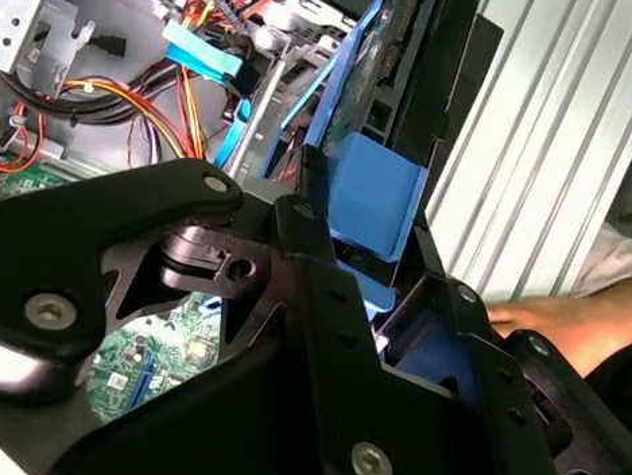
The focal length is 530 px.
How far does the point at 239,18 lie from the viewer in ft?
0.867

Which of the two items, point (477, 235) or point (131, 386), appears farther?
point (477, 235)

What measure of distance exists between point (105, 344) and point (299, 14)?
290mm

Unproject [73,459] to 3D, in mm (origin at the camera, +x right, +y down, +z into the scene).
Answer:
(-27, 25, 59)

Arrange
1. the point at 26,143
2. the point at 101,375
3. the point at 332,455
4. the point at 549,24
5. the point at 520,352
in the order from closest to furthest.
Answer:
1. the point at 332,455
2. the point at 520,352
3. the point at 26,143
4. the point at 101,375
5. the point at 549,24

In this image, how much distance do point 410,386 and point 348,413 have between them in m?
0.024

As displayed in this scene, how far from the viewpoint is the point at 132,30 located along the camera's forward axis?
0.409 metres

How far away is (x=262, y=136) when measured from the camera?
0.302m

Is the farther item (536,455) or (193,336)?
(193,336)

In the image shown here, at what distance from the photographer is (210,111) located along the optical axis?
0.427m

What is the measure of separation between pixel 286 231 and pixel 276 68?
0.689ft

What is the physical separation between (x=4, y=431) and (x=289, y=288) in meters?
0.047

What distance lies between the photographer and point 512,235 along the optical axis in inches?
20.35

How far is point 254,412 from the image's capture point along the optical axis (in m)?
0.074

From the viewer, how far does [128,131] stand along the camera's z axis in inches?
16.23

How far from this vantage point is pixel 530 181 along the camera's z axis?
51.5 cm

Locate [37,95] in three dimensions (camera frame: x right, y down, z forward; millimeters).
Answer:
(-173, -88, 330)

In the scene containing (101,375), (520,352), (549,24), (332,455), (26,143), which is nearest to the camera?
(332,455)

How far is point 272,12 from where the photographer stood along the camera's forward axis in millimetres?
298

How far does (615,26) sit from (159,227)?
1.871ft

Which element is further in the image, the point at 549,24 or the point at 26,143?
the point at 549,24

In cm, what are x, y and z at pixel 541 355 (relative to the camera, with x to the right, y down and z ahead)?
(5.0, 2.6, 11.7)

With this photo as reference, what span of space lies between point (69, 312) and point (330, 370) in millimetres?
36
